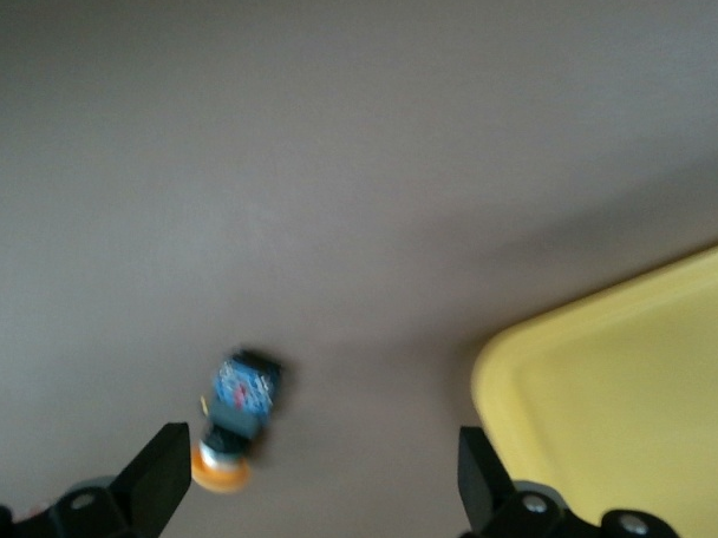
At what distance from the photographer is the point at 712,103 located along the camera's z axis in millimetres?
246

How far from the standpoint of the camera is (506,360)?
0.272m

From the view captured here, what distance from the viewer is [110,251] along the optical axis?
0.304 meters

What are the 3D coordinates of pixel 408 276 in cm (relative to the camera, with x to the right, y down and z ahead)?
(3.0, 0.5, 28.0)

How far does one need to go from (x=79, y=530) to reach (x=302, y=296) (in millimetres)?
200

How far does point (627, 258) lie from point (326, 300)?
0.179 metres

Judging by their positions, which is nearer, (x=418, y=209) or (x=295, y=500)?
(x=418, y=209)

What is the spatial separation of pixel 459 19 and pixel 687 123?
0.454 ft

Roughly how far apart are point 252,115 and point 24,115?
157 millimetres

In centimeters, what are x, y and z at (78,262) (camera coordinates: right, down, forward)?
(-19.0, -0.4, 30.8)

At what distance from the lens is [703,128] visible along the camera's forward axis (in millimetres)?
248

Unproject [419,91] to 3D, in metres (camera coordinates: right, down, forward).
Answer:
(0.035, -0.104, 0.266)

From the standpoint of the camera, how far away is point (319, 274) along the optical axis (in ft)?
0.942

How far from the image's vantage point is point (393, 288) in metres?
0.282

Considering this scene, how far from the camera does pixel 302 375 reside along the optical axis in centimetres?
29.7

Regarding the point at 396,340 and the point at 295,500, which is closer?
the point at 396,340

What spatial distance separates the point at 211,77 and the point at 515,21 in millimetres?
181

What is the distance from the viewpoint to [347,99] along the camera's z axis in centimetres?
27.1

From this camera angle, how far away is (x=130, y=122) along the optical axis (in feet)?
0.953

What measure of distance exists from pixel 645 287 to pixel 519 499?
0.201 meters
